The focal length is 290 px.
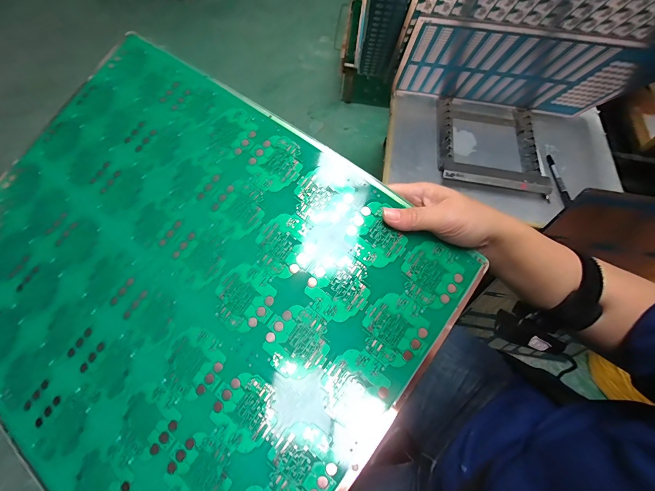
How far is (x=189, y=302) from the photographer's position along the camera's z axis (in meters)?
0.269

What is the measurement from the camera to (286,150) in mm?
289

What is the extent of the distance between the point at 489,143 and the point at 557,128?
164mm

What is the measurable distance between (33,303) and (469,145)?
2.339 feet

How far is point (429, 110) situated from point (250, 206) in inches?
20.80

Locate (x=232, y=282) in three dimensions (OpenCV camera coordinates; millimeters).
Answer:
(-88, 34, 267)

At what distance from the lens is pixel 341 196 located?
0.273m

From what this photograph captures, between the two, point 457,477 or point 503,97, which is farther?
point 503,97

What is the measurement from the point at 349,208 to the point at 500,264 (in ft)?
0.515

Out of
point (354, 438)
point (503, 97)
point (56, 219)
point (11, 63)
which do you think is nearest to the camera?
point (354, 438)

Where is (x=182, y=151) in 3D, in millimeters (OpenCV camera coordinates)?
(-153, -99, 307)

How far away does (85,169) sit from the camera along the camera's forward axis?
0.327m

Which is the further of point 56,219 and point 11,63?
point 11,63

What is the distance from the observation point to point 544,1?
35.0 centimetres

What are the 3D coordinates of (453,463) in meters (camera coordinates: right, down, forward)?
(0.151, 0.261, 0.349)

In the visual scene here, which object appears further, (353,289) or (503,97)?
(503,97)

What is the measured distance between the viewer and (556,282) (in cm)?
27.9

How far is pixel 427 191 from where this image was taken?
26.4cm

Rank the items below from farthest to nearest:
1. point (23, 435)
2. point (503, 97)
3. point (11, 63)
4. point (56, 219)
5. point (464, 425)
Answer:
point (11, 63) → point (503, 97) → point (464, 425) → point (56, 219) → point (23, 435)

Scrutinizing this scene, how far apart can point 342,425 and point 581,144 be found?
2.455ft

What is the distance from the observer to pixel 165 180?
0.994 ft

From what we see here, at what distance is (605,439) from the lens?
0.712 feet

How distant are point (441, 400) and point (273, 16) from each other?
182.9cm
